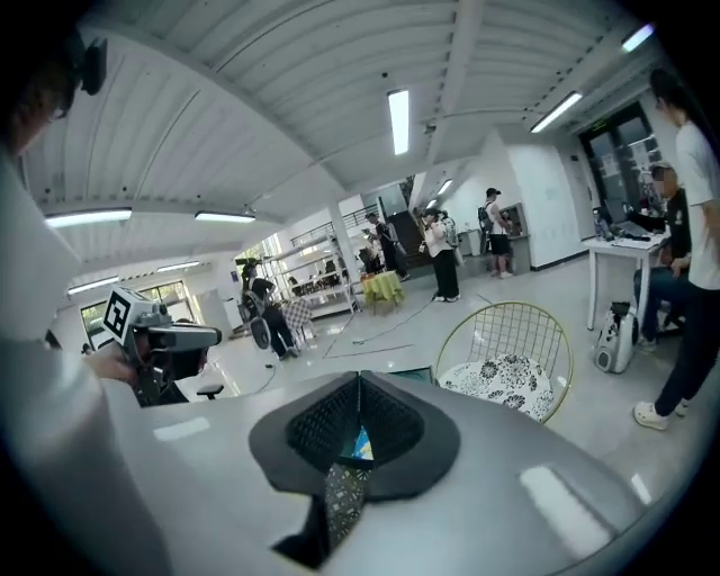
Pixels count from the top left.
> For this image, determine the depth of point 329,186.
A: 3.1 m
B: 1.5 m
A: 3.1 m
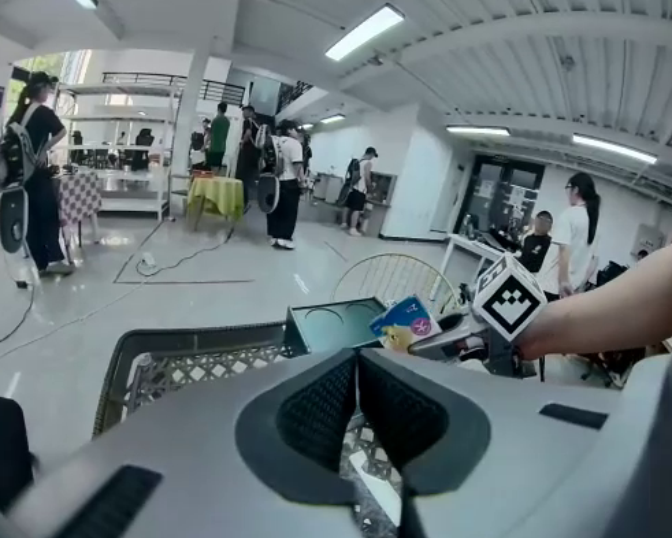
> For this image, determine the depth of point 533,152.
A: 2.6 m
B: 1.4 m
A: 2.6 m
